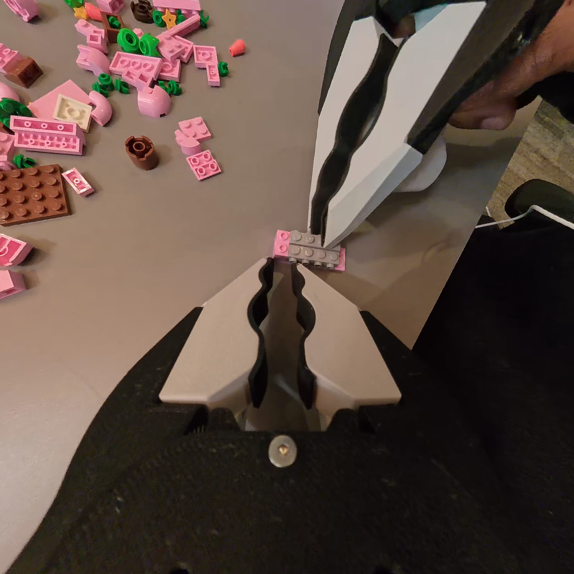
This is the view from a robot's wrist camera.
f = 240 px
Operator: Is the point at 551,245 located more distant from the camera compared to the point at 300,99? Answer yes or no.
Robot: No
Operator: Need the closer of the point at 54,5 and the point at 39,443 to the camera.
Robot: The point at 39,443
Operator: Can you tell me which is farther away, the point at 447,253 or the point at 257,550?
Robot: The point at 447,253
